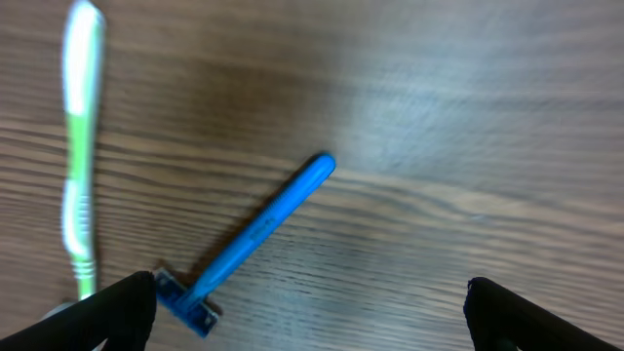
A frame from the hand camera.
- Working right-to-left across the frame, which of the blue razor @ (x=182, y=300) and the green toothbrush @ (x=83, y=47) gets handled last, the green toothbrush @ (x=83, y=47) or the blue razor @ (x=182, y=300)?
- the green toothbrush
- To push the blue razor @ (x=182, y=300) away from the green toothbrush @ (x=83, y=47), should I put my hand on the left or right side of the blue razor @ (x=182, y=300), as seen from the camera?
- left
